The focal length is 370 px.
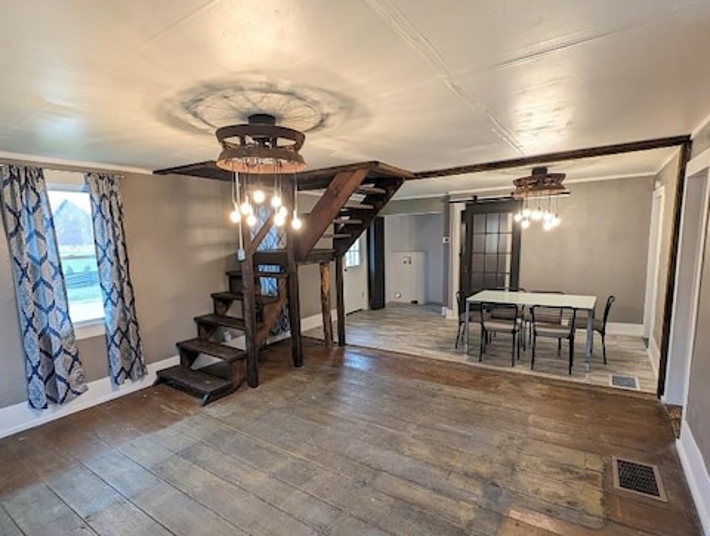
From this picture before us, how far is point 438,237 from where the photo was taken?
833 centimetres

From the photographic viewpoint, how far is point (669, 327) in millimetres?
3426

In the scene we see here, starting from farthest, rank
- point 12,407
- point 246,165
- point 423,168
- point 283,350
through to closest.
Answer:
point 283,350 > point 423,168 > point 12,407 > point 246,165

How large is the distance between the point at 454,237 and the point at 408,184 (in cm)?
176

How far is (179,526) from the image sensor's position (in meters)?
1.96

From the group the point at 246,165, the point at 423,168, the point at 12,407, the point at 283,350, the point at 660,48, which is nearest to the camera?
the point at 660,48

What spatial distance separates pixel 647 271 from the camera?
18.3 feet

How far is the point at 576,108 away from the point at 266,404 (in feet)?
11.1

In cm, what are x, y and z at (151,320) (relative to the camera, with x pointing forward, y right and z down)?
(406, -233, 61)

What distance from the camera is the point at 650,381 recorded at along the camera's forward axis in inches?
157

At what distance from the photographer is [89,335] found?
352 cm

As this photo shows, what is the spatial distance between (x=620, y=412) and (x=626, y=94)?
8.53 feet

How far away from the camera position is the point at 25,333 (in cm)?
300

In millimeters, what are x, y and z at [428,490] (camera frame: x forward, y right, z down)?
(2256, 452, 1404)

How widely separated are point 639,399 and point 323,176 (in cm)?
390

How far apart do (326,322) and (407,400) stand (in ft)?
6.71

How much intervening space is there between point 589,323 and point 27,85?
524 centimetres

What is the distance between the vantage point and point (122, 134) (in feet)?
8.51

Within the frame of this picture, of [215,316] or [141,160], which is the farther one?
[215,316]

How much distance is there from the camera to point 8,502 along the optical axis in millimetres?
2149

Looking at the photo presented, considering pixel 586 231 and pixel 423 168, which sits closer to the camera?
pixel 423 168

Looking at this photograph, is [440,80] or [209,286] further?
[209,286]

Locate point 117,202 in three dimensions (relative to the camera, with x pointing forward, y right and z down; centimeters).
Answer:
(364, -240, -65)
